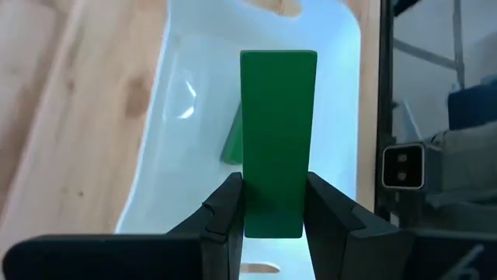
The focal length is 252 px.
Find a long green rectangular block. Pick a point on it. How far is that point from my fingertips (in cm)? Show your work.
Where the fingertips would meet: at (274, 186), depth ~ 11.0 cm
Long green rectangular block: at (277, 140), depth ~ 8.9 cm
Forward = object depth - fingertip depth = 8.9 - 11.0 = -2.1 cm
Right of the fingertips ~ 0.0 cm
Down from the fingertips ~ -2.0 cm
Distance = sqrt(forward**2 + right**2 + down**2) = sqrt((-2.1)**2 + 0.0**2 + (-2.0)**2) = 2.9 cm
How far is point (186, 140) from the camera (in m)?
0.213
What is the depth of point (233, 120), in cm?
22.7
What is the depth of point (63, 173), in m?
0.182
